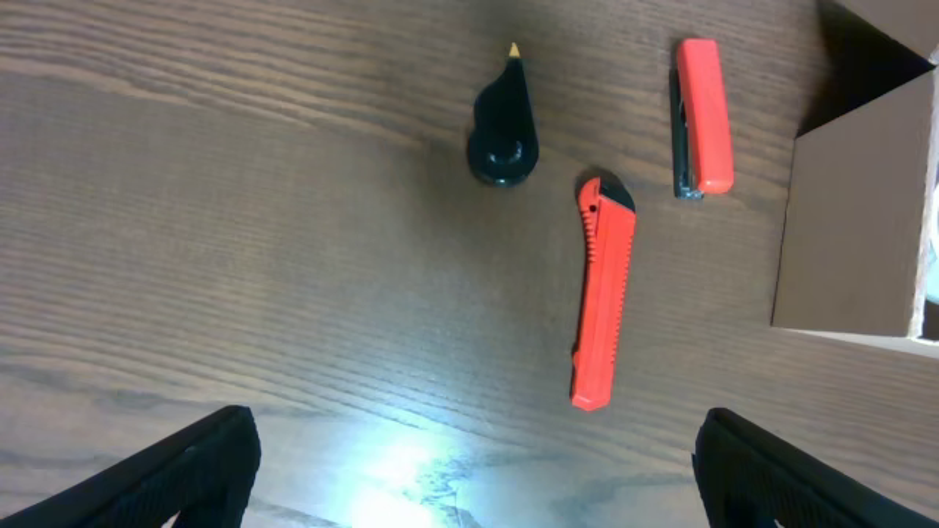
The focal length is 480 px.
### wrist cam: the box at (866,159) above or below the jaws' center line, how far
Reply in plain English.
The TCP, moving up or down in the tool frame to center on the box, needs to go 0.4 inches up.

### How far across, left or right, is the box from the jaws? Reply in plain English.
The horizontal offset in the image from the tool tip to the box is 8.7 inches right.

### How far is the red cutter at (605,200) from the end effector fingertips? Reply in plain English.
The Euclidean distance from the gripper fingertips to the red cutter at (605,200) is 9.5 inches.

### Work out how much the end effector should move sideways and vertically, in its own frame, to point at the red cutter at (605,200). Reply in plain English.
The alignment correction needed for the red cutter at (605,200) in the tool frame is 3.3 inches right and 1.0 inches down.

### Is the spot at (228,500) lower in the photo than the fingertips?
Yes.

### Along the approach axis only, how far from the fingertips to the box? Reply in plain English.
In the pointing direction, the distance still to close between the jaws and the box is 7.6 inches.

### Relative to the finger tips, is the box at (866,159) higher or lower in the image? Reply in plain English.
In the image, the box at (866,159) appears higher than the finger tips.

